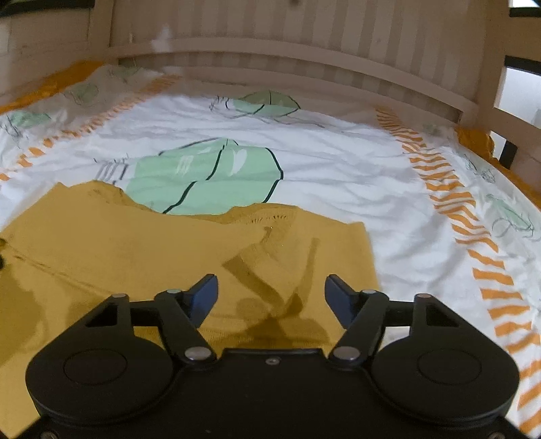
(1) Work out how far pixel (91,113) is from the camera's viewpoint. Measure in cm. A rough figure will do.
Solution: Approximately 55cm
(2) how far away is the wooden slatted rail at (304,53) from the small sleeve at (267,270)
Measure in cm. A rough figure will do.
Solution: Approximately 97cm
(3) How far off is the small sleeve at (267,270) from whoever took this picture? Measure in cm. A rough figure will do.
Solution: Approximately 20cm
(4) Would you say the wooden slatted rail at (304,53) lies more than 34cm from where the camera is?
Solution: Yes
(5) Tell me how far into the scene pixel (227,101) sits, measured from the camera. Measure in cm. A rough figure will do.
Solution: Approximately 70cm
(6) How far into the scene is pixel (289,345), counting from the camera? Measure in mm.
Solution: Approximately 149mm
